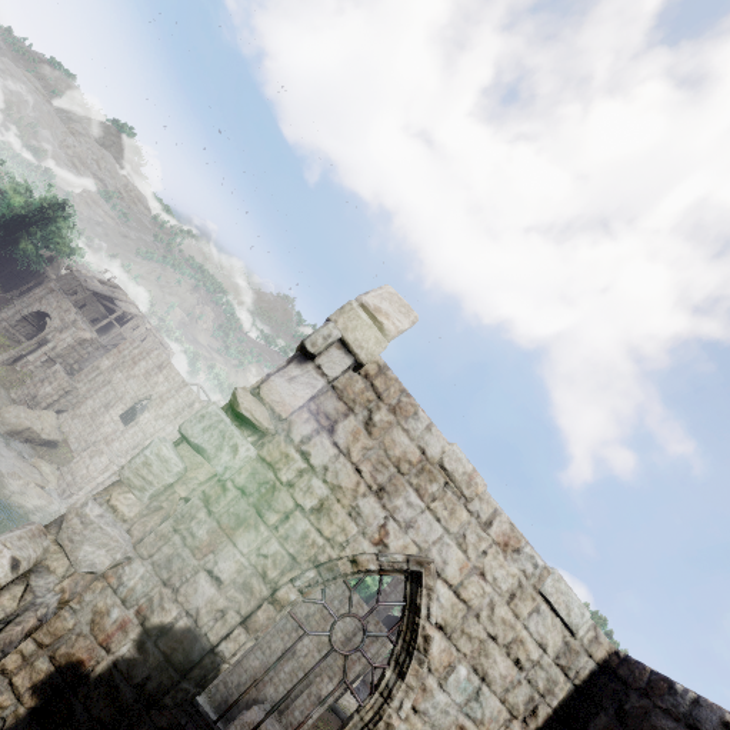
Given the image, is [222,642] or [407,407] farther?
[407,407]

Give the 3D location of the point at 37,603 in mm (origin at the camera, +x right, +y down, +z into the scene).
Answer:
(-1725, 1260, 2320)

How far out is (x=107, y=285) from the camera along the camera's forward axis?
182ft

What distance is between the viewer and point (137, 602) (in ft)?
16.0

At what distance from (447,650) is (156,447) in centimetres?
459

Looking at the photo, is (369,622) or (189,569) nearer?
(189,569)

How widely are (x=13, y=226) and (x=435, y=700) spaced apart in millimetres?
63263

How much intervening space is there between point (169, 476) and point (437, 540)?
12.6ft

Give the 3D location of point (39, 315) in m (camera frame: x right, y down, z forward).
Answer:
(-29.76, -4.51, 40.19)

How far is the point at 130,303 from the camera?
5403cm

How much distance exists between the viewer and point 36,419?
98.9 ft

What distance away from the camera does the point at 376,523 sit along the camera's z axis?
18.8 ft

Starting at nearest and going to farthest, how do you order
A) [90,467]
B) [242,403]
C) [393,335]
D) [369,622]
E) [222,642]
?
1. [242,403]
2. [393,335]
3. [222,642]
4. [369,622]
5. [90,467]

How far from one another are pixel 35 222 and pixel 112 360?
92.0 ft

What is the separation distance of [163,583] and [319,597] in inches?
991

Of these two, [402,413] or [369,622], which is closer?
[402,413]

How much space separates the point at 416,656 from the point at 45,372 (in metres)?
42.8

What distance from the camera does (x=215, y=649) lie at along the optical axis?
4.95 m

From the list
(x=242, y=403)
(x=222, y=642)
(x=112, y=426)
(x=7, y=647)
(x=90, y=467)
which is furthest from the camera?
(x=112, y=426)

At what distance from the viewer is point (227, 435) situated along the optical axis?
3.65 metres

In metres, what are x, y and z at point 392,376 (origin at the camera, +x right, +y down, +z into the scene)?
(0.35, 0.16, 6.12)

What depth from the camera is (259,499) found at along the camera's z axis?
5.41 meters

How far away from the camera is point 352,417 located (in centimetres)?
588
